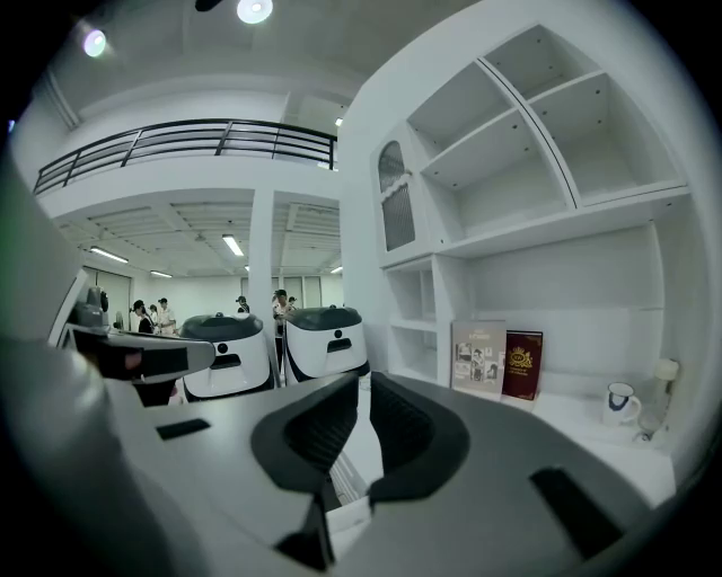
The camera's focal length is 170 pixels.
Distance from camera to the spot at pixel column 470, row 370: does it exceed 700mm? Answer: No
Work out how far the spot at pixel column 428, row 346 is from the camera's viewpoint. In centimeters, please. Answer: Looking through the camera, the spot at pixel column 428, row 346 is about 86.1cm away.
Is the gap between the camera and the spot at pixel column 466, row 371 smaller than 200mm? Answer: No
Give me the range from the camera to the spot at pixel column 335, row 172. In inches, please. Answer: Along the camera's viewing axis, the spot at pixel column 335, row 172 is 84.5in out.
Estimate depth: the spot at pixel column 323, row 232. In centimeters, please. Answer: The depth of the spot at pixel column 323, row 232 is 361.5cm.
